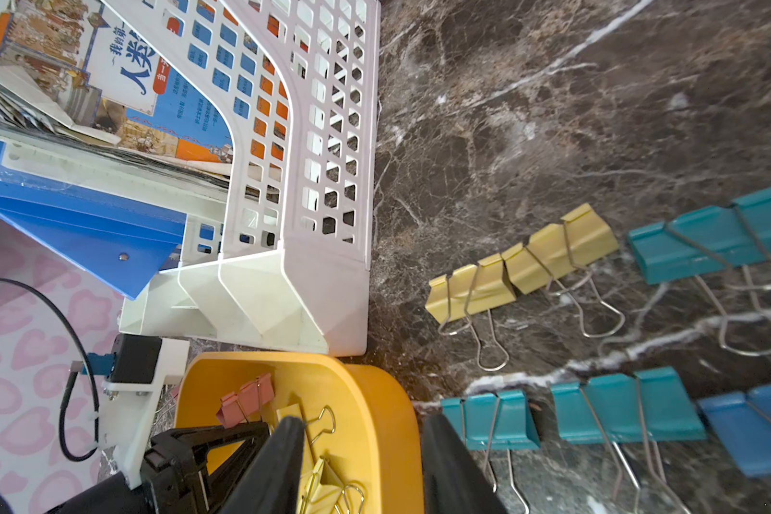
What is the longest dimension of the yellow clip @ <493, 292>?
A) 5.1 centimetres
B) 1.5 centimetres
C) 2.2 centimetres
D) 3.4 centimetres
A)
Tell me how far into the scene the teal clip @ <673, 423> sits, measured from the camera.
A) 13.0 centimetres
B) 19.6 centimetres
A)
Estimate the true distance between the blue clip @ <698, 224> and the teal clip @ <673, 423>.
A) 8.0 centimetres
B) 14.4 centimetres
A)
